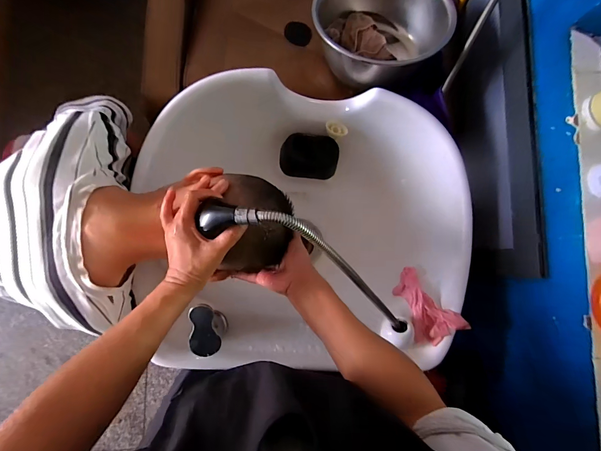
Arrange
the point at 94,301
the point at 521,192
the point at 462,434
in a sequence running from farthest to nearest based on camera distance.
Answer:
1. the point at 521,192
2. the point at 94,301
3. the point at 462,434

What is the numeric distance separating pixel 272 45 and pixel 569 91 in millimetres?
568

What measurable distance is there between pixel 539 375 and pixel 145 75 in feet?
2.963

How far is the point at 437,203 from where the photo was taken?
0.611 metres

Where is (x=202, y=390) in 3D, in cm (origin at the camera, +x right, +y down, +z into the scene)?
(-8.6, 14.5, 27.2)

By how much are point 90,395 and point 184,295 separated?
0.402ft

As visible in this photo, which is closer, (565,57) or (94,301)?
(94,301)

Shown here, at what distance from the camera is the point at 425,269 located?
2.073ft

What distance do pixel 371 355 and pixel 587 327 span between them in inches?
13.78

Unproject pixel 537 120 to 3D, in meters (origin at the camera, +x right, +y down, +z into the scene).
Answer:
(0.418, -0.184, 0.538)

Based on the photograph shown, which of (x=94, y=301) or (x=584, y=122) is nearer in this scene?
(x=94, y=301)

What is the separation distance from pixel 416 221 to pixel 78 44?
1.421 metres

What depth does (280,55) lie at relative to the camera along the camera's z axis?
0.696 meters

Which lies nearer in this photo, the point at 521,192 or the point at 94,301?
the point at 94,301

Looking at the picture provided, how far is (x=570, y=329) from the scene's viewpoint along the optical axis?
1.575 feet

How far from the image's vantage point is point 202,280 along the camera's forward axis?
37.5cm

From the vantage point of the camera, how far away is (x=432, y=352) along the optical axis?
0.557 meters

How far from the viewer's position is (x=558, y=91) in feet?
1.652

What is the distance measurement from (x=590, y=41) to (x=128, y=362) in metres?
0.787

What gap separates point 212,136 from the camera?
58.5 centimetres

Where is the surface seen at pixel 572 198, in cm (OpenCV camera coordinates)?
(42.8, -4.3, 47.8)

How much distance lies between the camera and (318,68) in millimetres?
693

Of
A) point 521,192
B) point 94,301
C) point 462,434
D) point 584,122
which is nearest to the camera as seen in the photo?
point 462,434
